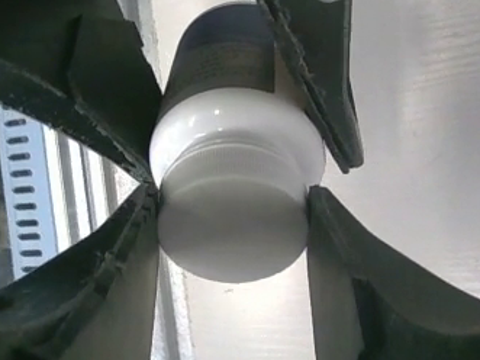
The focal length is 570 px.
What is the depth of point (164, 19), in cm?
32.5
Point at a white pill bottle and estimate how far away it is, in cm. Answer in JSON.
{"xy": [237, 157], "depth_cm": 13.8}
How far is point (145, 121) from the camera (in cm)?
17.5
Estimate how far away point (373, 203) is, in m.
0.290
